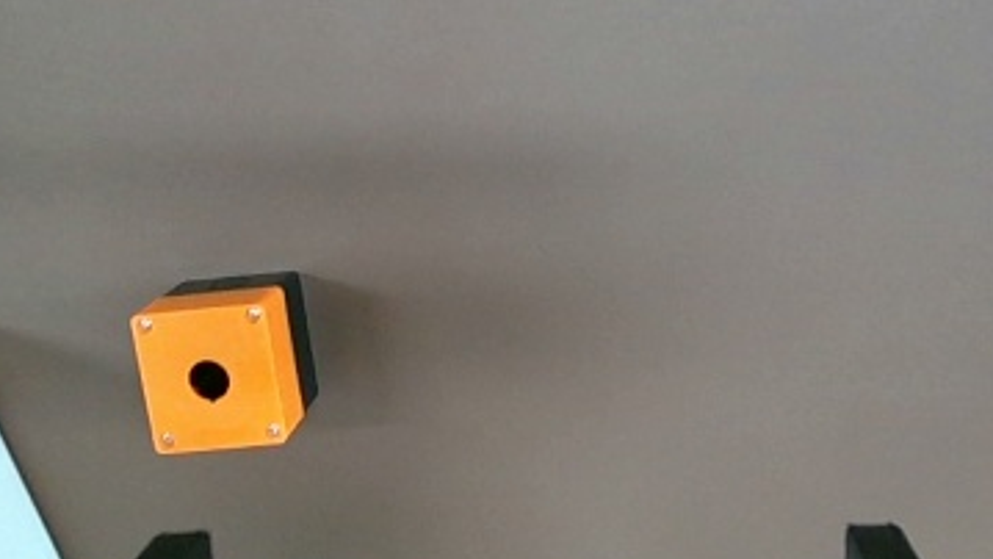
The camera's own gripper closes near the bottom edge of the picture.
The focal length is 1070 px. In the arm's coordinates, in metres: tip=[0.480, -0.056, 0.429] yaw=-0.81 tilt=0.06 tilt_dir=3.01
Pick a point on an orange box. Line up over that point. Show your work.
Orange box: pixel (222, 347)
Where the gripper would land: (612, 141)
Gap right in the image ≈ -0.202 m
Gap up in the image ≈ -0.098 m
Image right, in the arm's axes = (cos(yaw), sin(yaw)) = (cos(-0.81), sin(-0.81)) = (0.689, -0.724)
Image up, in the arm's axes = (-sin(yaw), cos(yaw)) = (0.724, 0.689)
Move = gap right × image right + gap up × image up = -0.202 × (0.689, -0.724) + (-0.098) × (0.724, 0.689) = (-0.210, 0.079) m
Target = tip + move = (0.480, -0.056) + (-0.210, 0.079) = (0.270, 0.023) m
Length of the move = √((-0.210)² + 0.079²) = 0.224 m
Already lined up (within 0.02 m)? 0.224 ≥ 0.02, so no
